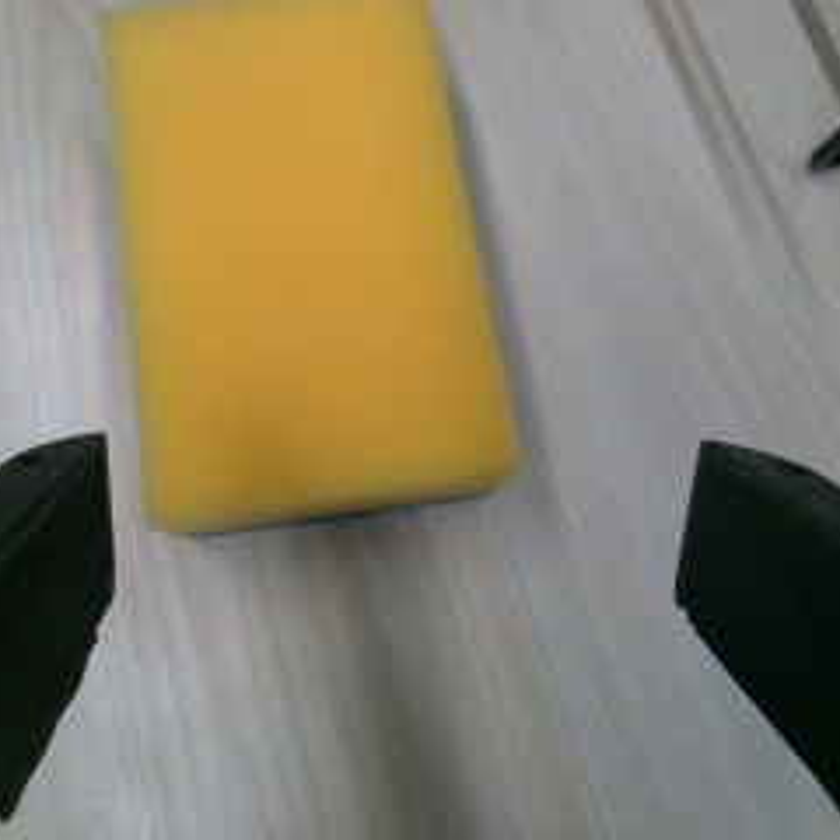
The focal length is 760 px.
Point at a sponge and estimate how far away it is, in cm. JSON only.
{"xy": [302, 246], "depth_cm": 14.7}
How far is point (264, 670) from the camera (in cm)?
16.4
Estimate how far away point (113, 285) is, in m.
0.184
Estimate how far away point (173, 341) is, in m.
0.144
